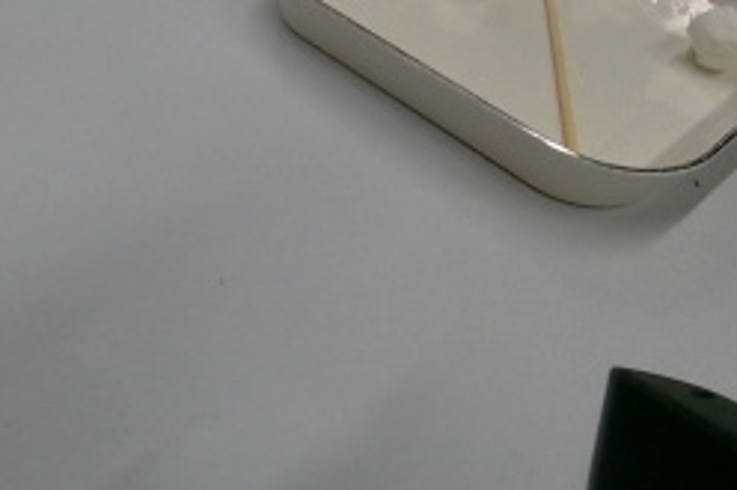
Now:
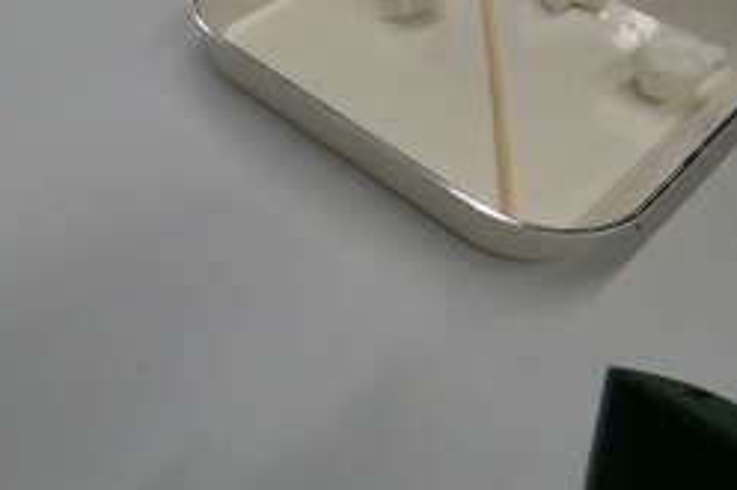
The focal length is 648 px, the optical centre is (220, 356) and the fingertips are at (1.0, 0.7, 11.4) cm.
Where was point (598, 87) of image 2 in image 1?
[656, 57]
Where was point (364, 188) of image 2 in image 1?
[429, 133]
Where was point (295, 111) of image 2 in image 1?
[367, 59]
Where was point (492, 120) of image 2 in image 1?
[552, 79]
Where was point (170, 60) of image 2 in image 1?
[243, 15]
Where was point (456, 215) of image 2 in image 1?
[523, 156]
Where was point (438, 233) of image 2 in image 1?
[505, 180]
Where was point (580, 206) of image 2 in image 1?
[642, 158]
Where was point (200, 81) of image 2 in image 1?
[271, 36]
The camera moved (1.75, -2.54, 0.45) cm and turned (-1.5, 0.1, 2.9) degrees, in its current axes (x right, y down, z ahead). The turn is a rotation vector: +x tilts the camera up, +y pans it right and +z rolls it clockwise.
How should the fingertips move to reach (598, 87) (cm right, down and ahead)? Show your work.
In image 1: (656, 57)
Lens distortion: small
With the camera's turn undone = (656, 57) rotated by (1.5, -0.1, -2.9) degrees = (644, 14)
Shift in y = 14 - 87 = -73 px
Pixels from centre = 14 - 356 = -342 px
Depth = (focal length · move down - pixels from centre · move ahead) / shift = (648 · (-2.54) - (-342) · 0.45) / (-73) = (-1645.92 - (-153.9)) / (-73) = -1492.02 / (-73) = 20.4 cm
Right of the camera ≈ 12.0 cm
Down from the camera ≈ -8.6 cm
From the fingertips = (right, down, depth) - fingertips = (12.0, -8.6, 20.4) - (1.0, 0.7, 11.4) = (11.0, -9.3, 9.0) cm
If I closed now, would that point be between the fingertips? no
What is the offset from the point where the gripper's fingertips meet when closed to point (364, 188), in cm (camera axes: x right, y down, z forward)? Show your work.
In image 1: (429, 133)
Lens distortion: small
With the camera's turn undone = (429, 133) rotated by (1.5, -0.1, -2.9) degrees = (418, 104)
Shift in y = 104 - 188 = -84 px
Pixels from centre = 104 - 356 = -252 px
Depth = (focal length · move down - pixels from centre · move ahead) / shift = (648 · (-2.54) - (-252) · 0.45) / (-84) = (-1645.92 - (-113.4)) / (-84) = -1532.52 / (-84) = 18.2 cm
Right of the camera = (x - centre x) · depth / focal length = (364 - 220) · 18.2 / 648 = 4.0 cm
Down from the camera = (y - centre y) · depth / focal length = (188 - 356) · 18.2 / 648 = -4.7 cm
From the fingertips = (right, down, depth) - fingertips = (4.0, -4.7, 18.2) - (1.0, 0.7, 11.4) = (3.0, -5.4, 6.8) cm
If I closed now, would that point be between the fingertips? no
